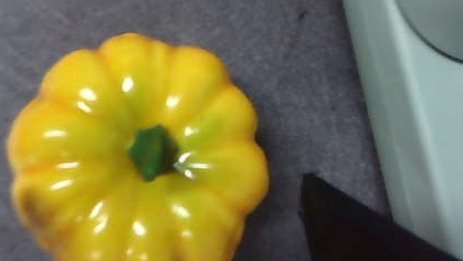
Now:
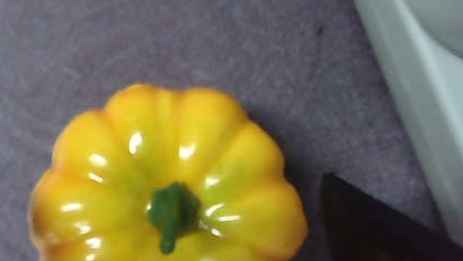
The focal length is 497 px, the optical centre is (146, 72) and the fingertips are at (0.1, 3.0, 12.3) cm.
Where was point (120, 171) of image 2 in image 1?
[109, 108]
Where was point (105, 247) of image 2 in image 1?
[83, 174]
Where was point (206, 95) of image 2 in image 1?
[197, 53]
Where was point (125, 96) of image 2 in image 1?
[121, 41]
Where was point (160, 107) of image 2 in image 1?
[154, 56]
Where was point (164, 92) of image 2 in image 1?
[159, 43]
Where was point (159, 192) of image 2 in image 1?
[142, 132]
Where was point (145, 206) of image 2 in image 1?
[128, 142]
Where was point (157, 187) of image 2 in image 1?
[141, 127]
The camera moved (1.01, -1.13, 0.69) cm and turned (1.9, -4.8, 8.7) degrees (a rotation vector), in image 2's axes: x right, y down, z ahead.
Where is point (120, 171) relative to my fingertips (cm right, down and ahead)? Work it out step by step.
Same point in image 1: (109, 108)
Lens distortion: small
Corrected for the turn = (109, 108) rotated by (-1.9, 4.8, -8.7) degrees = (158, 126)
Disparity in y = 126 - 171 = -45 px
Pixels from centre = 126 - 72 = 54 px
Depth = (focal length · move down - pixels from centre · move ahead) / disparity = (497 · (-1.13) - 54 · 0.69) / (-45) = (-561.61 - 37.26) / (-45) = -598.87 / (-45) = 13.3 cm
Right of the camera = (x - centre x) · depth / focal length = (120 - 146) · 13.3 / 497 = -0.7 cm
Down from the camera = (y - centre y) · depth / focal length = (171 - 72) · 13.3 / 497 = 2.6 cm
Offset = (right, down, depth) - fingertips = (-0.7, 2.6, 13.3) - (0.1, 3.0, 12.3) = (-0.8, -0.4, 1.0) cm
Between the fingers? maybe
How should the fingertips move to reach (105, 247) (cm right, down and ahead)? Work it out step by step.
Same point in image 1: (83, 174)
Lens distortion: small
Corrected for the turn = (83, 174) rotated by (-1.9, 4.8, -8.7) degrees = (142, 196)
Disparity in y = 196 - 247 = -51 px
Pixels from centre = 196 - 72 = 124 px
Depth = (focal length · move down - pixels from centre · move ahead) / disparity = (497 · (-1.13) - 124 · 0.69) / (-51) = (-561.61 - 85.56) / (-51) = -647.17 / (-51) = 12.7 cm
Right of the camera = (x - centre x) · depth / focal length = (105 - 146) · 12.7 / 497 = -1.0 cm
Down from the camera = (y - centre y) · depth / focal length = (247 - 72) · 12.7 / 497 = 4.5 cm
Offset = (right, down, depth) - fingertips = (-1.0, 4.5, 12.7) - (0.1, 3.0, 12.3) = (-1.1, 1.5, 0.4) cm
Between the fingers? maybe
